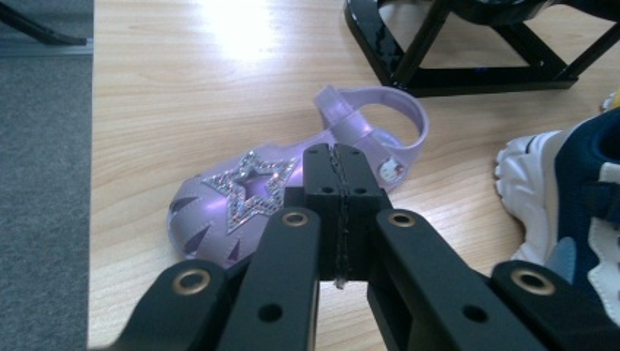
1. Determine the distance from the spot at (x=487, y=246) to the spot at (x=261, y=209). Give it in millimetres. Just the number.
176
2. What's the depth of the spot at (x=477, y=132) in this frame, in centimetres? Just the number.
30.4
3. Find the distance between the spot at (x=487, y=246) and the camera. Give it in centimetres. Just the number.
23.4
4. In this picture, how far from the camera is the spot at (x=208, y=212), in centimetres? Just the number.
15.8
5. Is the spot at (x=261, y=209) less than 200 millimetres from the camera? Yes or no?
Yes
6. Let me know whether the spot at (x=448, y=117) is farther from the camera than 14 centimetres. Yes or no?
Yes
